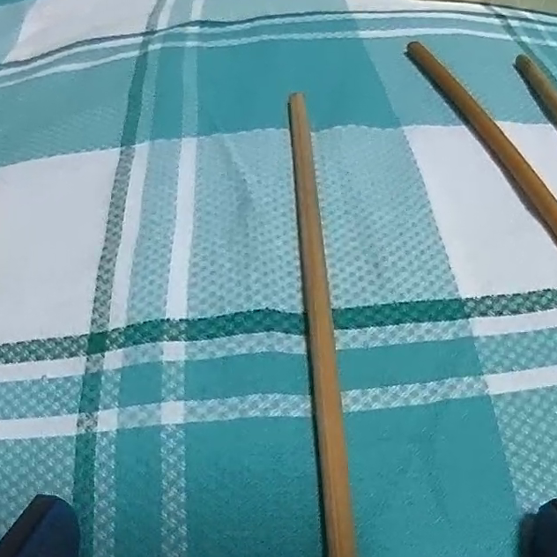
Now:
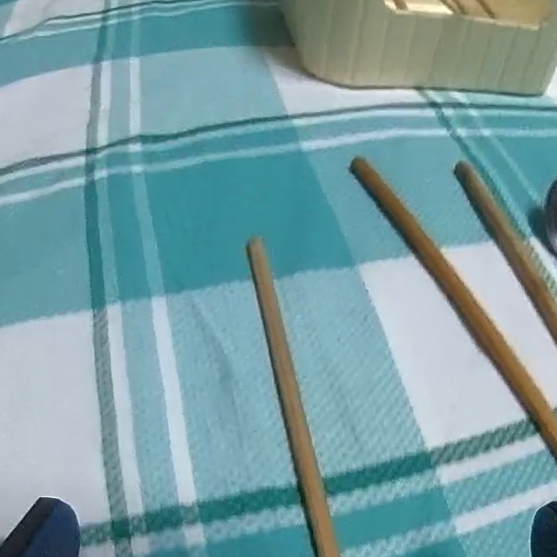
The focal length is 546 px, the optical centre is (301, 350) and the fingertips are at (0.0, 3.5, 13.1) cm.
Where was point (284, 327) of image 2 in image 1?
[314, 169]
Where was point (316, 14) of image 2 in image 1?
out of view
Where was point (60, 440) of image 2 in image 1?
[58, 257]
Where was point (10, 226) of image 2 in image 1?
[57, 87]
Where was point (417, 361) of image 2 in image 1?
[458, 215]
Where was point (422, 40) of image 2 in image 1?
out of view
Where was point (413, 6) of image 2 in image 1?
out of view
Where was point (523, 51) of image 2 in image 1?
out of view
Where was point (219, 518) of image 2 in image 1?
[206, 336]
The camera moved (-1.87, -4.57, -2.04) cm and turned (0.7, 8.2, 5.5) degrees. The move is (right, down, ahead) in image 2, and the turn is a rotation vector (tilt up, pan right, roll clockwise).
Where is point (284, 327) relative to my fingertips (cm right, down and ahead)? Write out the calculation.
In image 1: (314, 169)
Lens distortion: small
Without the rotation = (314, 169) rotated by (-0.7, -8.2, -5.5) degrees = (219, 178)
Disparity in y = 178 - 327 = -149 px
Pixels from centre = 178 - 350 = -172 px
Depth = (focal length * move down - pixels from centre * move ahead) / disparity = (546 * (-4.57) - (-172) * (-2.04)) / (-149) = (-2495.22 - 350.88) / (-149) = -2846.1 / (-149) = 19.1 cm
Right of the camera = (x - centre x) * depth / focal length = (284 - 301) * 19.1 / 546 = -0.6 cm
Down from the camera = (y - centre y) * depth / focal length = (327 - 350) * 19.1 / 546 = -0.8 cm
From the fingertips = (right, down, depth) - fingertips = (-0.6, -0.8, 19.1) - (0.0, 3.5, 13.1) = (-0.6, -4.3, 6.0) cm
Is that point where the fingertips would close? no
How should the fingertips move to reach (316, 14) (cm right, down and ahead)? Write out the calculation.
In image 1: out of view, so can't triangulate
Depth ≈ 23.8 cm
Right of the camera ≈ 0.8 cm
Down from the camera ≈ -17.0 cm
From the fingertips = (right, down, depth) - fingertips = (0.8, -17.0, 23.8) - (0.0, 3.5, 13.1) = (0.8, -20.5, 10.7) cm
Is that point where the fingertips would close? no
